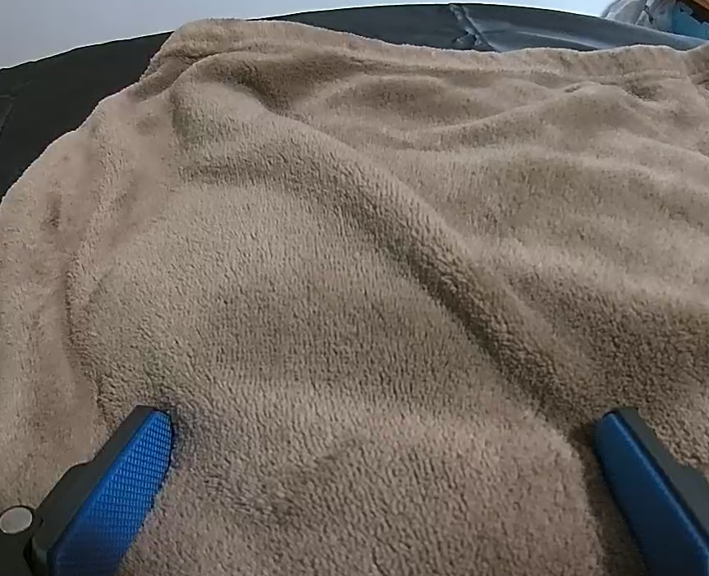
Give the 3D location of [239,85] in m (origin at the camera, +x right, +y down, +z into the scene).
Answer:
(-0.047, -0.080, 0.186)

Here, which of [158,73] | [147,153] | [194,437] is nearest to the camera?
[194,437]

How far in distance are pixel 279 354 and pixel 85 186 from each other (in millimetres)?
96

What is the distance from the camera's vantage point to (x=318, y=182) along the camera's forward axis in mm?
131

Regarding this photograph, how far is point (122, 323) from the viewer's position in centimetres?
10.9

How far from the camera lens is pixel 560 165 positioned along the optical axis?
0.449ft

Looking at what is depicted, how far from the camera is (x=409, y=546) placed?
0.079 m

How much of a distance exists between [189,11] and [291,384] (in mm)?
1433

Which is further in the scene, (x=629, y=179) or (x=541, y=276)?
(x=629, y=179)

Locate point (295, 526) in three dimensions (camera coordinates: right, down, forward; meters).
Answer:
(-0.011, 0.043, 0.082)

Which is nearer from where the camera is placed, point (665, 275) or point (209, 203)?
point (665, 275)

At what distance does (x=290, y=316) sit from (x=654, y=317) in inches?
3.16

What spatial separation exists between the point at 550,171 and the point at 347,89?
91mm

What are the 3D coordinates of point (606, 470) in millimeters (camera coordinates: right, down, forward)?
(49, 37, 86)

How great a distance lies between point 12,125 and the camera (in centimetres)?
23.4

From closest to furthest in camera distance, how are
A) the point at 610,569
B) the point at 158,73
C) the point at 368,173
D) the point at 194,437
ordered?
the point at 610,569
the point at 194,437
the point at 368,173
the point at 158,73

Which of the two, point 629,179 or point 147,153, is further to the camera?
point 147,153

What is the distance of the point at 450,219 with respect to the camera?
0.125 meters

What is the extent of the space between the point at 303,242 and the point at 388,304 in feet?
0.089

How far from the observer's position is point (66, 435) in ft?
0.310

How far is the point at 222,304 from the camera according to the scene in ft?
0.358

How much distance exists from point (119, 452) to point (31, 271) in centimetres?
6.9

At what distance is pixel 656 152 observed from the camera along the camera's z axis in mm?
148
